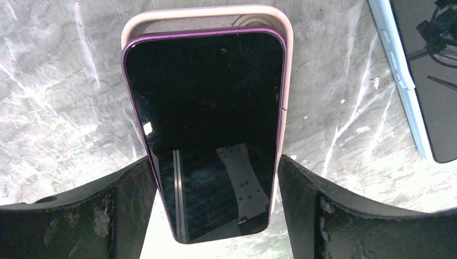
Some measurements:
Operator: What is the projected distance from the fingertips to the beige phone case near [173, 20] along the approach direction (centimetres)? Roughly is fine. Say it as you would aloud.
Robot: Two centimetres
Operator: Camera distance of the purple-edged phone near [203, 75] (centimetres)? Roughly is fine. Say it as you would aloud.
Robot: Ten centimetres
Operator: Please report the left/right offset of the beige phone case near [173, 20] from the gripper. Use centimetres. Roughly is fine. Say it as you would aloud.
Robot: Two centimetres left
